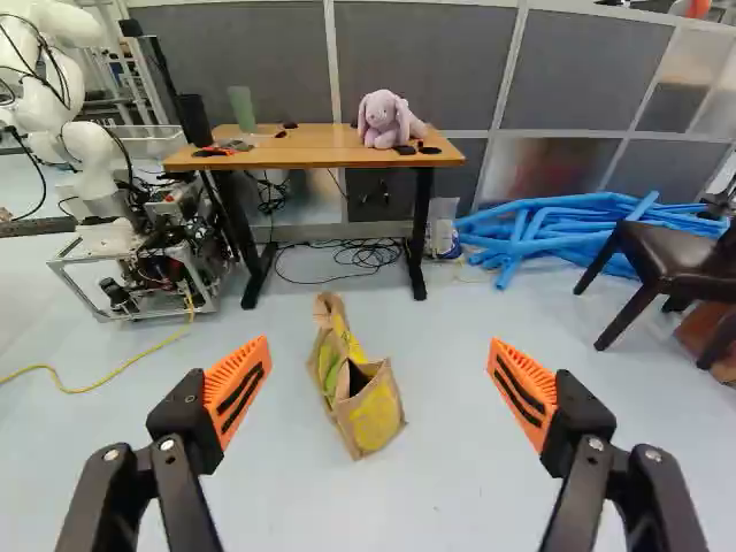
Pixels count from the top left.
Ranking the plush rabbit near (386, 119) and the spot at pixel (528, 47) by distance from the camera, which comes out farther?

The spot at pixel (528, 47) is deeper.

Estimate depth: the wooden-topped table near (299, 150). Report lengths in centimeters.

The wooden-topped table near (299, 150) sits about 105 cm away.

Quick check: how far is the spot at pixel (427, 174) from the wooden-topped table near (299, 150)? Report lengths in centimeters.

Roughly 54 cm in a straight line.

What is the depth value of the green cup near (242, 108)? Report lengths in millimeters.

Around 1159 mm.

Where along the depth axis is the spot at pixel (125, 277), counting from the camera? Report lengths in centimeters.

Somewhere near 129 cm.

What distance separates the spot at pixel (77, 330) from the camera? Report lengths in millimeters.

Its depth is about 1273 mm.

